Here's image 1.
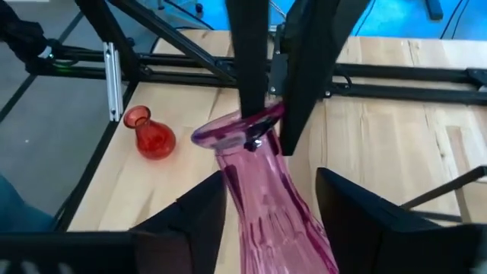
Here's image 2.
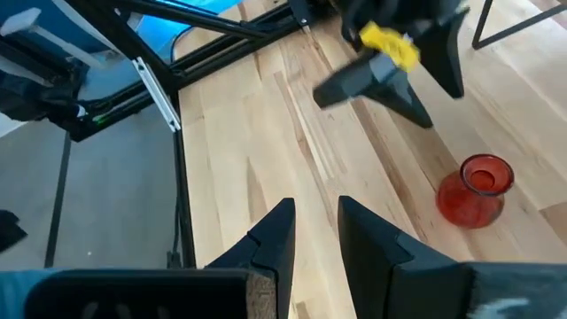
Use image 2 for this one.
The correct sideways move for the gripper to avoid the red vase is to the left.
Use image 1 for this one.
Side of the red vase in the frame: left.
